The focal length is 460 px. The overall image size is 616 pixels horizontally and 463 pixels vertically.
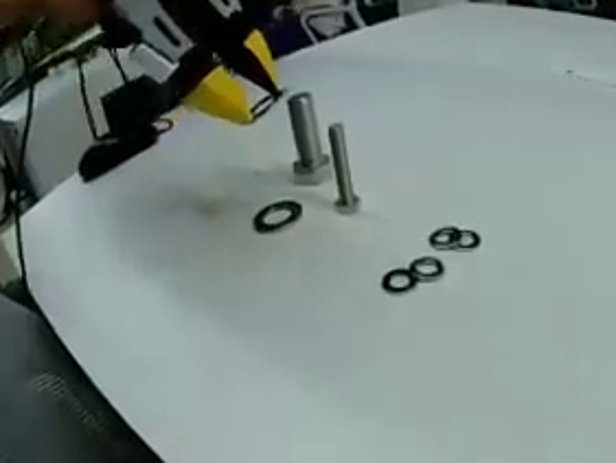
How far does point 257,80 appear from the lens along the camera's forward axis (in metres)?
0.326

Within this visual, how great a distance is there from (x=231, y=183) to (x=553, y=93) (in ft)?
1.120

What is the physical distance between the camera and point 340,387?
0.192 metres

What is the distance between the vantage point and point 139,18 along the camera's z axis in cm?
25.1

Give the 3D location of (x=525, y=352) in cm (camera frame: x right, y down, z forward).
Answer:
(9.3, 5.2, 18.0)

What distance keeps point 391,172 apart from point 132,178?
0.295m

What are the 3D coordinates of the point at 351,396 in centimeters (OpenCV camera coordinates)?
(1.7, 6.9, 18.7)

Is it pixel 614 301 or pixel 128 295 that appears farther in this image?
pixel 128 295

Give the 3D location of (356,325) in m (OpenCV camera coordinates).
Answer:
(0.023, 0.046, 0.221)

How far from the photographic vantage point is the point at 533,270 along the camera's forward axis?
0.220 meters

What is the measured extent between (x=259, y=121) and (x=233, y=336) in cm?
32.9

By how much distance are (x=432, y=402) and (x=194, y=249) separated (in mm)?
208

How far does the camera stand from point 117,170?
1.740 ft

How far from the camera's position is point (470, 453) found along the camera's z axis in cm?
14.9

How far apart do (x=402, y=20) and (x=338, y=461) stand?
98.7 cm

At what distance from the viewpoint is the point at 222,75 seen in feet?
0.941

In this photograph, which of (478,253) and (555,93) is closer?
(478,253)

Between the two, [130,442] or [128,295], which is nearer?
[130,442]

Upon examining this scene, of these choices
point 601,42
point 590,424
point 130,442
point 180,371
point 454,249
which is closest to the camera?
point 590,424

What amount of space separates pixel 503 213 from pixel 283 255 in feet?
0.452

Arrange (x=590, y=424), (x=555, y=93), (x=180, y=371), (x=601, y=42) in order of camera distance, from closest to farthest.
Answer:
1. (x=590, y=424)
2. (x=180, y=371)
3. (x=555, y=93)
4. (x=601, y=42)

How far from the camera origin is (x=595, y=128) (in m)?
0.353

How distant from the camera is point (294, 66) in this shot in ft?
2.336
